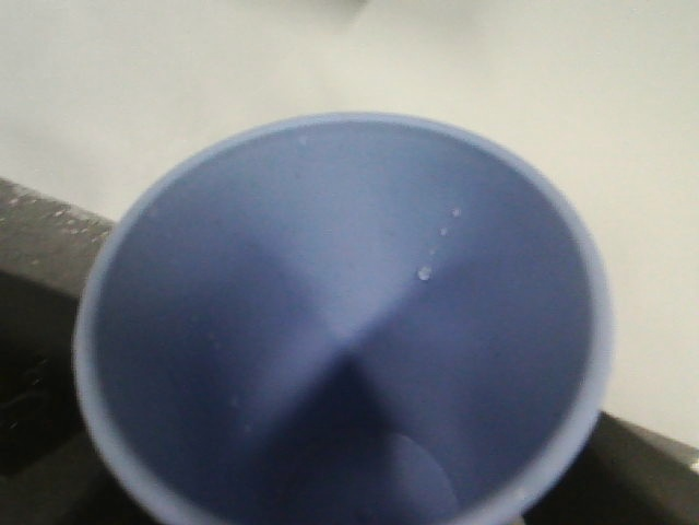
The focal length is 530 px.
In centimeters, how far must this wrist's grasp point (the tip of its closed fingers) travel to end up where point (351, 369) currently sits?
3.9

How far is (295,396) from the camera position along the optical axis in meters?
0.147

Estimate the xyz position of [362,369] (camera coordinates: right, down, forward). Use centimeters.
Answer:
(0.2, 3.4, 15.6)

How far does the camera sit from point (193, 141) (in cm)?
44.3

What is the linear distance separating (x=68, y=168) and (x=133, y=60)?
5.24 inches

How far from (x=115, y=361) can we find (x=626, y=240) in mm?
409

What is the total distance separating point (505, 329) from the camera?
11.4cm

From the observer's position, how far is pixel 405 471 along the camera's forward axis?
6.02 inches

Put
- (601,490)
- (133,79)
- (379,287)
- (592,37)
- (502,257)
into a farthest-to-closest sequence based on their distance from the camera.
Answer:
1. (133,79)
2. (592,37)
3. (379,287)
4. (502,257)
5. (601,490)

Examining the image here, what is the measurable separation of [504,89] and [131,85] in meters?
0.286

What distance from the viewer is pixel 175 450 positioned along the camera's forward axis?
79 mm

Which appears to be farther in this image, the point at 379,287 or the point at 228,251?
the point at 379,287

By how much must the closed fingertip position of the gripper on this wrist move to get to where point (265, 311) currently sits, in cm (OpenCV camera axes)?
(-2.2, -1.7, 1.4)

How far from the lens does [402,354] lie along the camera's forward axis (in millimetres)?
150

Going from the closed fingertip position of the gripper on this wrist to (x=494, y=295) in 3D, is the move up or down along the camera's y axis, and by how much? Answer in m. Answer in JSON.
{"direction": "up", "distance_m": 0.022}

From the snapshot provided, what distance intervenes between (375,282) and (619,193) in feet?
1.037

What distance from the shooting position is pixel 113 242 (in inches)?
3.70

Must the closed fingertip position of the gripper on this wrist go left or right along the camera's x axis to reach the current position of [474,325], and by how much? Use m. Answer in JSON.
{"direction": "right", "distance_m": 0.028}

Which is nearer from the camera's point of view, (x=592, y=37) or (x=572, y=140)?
(x=592, y=37)

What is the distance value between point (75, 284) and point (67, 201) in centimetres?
12.7

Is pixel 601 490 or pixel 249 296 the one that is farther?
pixel 249 296

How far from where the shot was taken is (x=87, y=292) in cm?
8.7

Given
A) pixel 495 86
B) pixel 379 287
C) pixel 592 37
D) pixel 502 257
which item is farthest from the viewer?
pixel 495 86

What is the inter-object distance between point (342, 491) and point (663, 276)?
0.365m

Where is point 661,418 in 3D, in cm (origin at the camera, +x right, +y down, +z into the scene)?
(28.3, 15.4, 49.6)

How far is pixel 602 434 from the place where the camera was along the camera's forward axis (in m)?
0.080

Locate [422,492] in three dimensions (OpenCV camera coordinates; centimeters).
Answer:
(1.9, 6.5, 14.6)
